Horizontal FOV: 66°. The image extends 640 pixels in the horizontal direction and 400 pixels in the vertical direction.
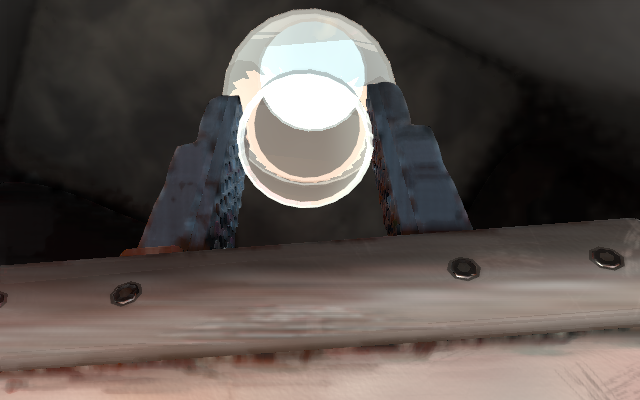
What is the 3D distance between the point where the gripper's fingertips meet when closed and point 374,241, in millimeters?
91

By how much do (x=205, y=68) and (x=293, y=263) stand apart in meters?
0.287

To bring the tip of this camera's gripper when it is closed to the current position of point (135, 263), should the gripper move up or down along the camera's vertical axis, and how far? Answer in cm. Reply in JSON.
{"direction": "down", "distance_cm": 3.8}

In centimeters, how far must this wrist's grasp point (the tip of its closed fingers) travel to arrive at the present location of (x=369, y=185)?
20.7

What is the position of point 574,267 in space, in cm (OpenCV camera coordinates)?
(3.7, 1.0, 7.1)

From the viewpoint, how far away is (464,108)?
34.4 cm

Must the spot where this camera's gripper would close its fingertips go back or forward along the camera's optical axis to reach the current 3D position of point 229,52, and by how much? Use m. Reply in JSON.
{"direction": "forward", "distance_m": 0.169}

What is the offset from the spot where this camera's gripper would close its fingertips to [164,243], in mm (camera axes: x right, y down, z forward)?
(-27, 37, -61)

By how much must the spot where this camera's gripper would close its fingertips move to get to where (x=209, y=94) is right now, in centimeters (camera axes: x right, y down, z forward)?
(-7.2, -4.6, 17.8)

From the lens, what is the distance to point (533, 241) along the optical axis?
0.075m

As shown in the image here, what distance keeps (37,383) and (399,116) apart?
0.344ft

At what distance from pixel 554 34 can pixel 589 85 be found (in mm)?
86

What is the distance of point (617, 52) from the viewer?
0.138 metres

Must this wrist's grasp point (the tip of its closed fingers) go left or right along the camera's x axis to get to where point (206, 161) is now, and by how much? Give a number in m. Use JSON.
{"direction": "left", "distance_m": 0.024}

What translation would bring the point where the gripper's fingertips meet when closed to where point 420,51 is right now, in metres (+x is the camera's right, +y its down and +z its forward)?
(0.073, -0.073, 0.169)

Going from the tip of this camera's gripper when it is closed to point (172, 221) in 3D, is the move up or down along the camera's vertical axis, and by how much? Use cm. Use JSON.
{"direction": "down", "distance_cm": 3.2}

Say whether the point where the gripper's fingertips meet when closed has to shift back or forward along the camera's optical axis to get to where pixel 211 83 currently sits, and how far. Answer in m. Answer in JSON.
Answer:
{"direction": "forward", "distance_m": 0.176}

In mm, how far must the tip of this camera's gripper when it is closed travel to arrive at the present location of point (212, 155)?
44

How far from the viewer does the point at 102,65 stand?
1.092ft

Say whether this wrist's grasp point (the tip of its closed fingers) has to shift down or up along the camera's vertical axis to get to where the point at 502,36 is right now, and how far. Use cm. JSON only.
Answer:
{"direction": "up", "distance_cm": 4.2}
